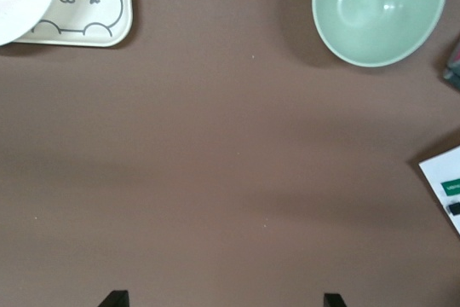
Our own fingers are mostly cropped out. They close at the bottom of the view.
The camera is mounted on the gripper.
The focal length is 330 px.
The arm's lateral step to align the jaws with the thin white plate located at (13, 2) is 0.239 metres left.
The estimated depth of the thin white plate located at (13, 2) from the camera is 0.347 metres.
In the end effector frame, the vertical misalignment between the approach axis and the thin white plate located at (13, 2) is 0.226 metres up.
